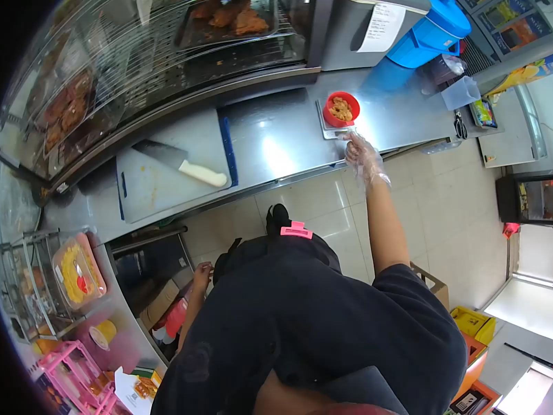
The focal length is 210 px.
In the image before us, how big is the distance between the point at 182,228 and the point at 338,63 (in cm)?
127.9

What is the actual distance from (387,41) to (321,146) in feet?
1.16

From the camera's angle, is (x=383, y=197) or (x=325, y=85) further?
(x=325, y=85)

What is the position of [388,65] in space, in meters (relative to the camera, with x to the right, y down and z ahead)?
(0.369, -0.506, 0.544)

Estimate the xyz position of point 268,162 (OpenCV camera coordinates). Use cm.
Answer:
(-2.4, -12.3, 57.7)

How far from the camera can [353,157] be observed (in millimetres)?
478

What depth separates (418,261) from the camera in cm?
141.0

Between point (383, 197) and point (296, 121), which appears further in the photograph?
point (296, 121)

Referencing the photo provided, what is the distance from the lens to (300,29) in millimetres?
354

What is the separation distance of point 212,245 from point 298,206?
641mm

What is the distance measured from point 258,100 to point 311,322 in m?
0.54

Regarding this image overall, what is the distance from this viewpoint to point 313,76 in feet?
1.44

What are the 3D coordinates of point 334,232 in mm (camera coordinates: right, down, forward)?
(382, 168, 1364)

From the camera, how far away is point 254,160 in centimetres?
56.9

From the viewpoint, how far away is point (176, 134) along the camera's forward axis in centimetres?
51.4

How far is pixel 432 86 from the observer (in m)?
0.59

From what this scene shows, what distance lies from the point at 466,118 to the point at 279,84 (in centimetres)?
83.5

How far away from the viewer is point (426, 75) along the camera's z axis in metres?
0.56

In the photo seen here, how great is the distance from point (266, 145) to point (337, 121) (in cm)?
20.2

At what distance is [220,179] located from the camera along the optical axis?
1.605 feet
